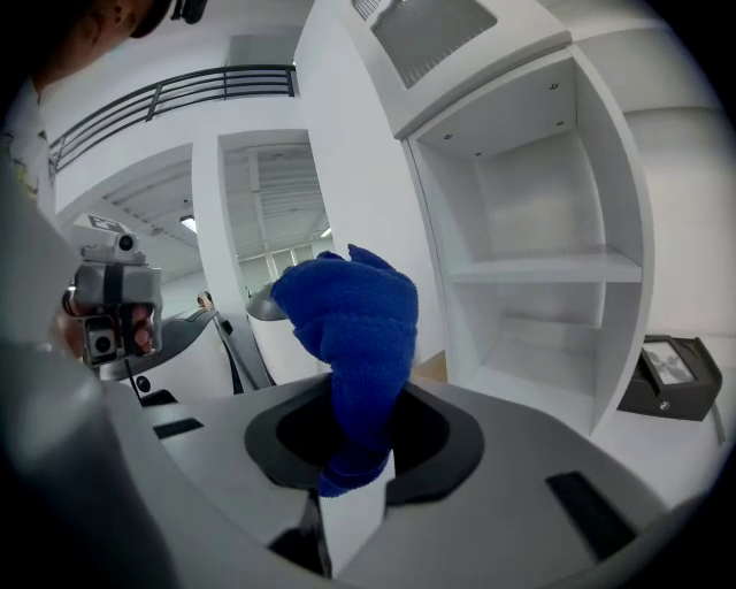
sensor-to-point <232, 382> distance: 0.535 metres.
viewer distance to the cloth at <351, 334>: 0.076 metres.
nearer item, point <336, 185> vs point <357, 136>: Point <357, 136>.
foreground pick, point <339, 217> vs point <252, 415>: Point <252, 415>.
